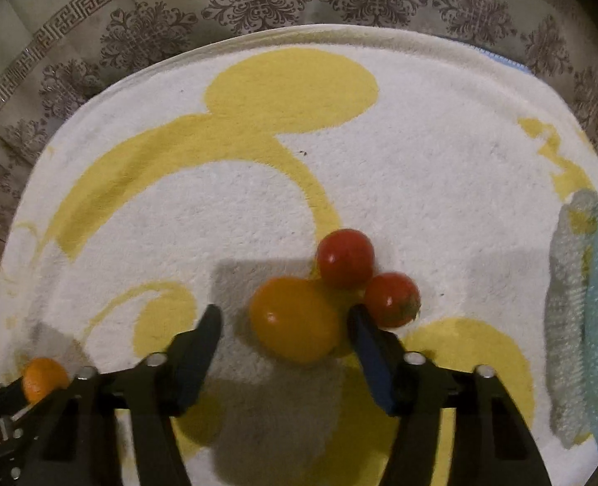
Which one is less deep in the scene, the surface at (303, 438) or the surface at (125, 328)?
surface at (303, 438)

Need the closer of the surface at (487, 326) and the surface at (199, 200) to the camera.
surface at (487, 326)

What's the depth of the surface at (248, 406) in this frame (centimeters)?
10.7

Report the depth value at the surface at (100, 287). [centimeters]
13.5

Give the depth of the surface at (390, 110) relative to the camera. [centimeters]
15.5

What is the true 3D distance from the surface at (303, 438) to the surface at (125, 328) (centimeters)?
12.2

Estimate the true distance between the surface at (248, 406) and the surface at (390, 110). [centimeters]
20.2

